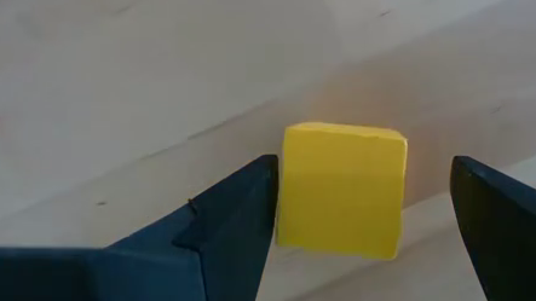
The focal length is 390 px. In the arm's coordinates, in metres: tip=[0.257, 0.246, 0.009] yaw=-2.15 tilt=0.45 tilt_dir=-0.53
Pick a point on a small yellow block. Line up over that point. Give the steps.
Small yellow block: pixel (341, 187)
Where the gripper would land: (362, 178)
Offset right in the picture ~ -0.006 m
Offset up in the picture ~ -0.002 m
Picture right, in the arm's axes = (cos(yaw), sin(yaw)) = (cos(-2.15), sin(-2.15)) = (-0.547, -0.837)
Picture up, in the arm's axes = (-sin(yaw), cos(yaw)) = (0.837, -0.547)
Move = offset right * picture right + offset up * picture up = -0.006 * (-0.547, -0.837) + (-0.002) * (0.837, -0.547) = (0.002, 0.006) m
Goal = tip + move = (0.257, 0.246) + (0.002, 0.006) = (0.259, 0.252) m
Distance to move = sqrt(0.002**2 + 0.006**2) = 0.006 m
Lined up before moving (within 0.02 m)? 0.006 < 0.02, so yes
